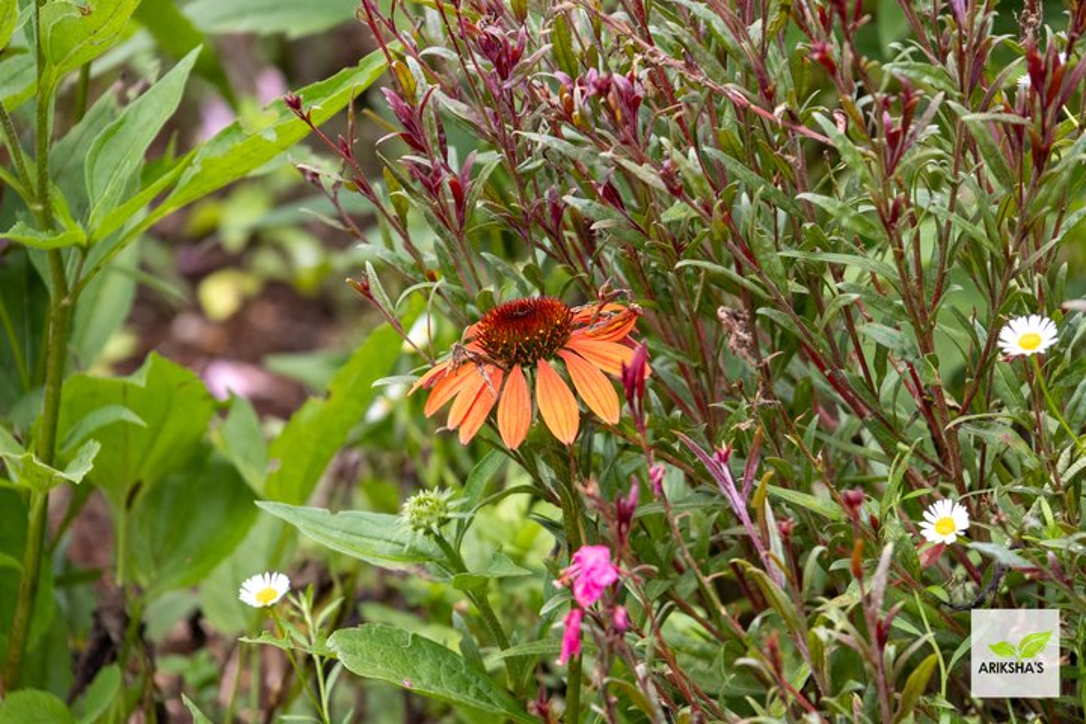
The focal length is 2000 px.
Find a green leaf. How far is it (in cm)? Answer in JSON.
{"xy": [267, 136], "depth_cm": 78.2}
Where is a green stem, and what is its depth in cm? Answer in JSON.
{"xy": [472, 595], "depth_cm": 71.9}
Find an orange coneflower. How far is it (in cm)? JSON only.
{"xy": [533, 358], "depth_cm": 69.0}
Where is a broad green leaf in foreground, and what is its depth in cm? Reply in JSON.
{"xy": [359, 534], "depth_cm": 71.8}
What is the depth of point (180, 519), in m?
0.973
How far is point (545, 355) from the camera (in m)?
0.691
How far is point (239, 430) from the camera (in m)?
0.955
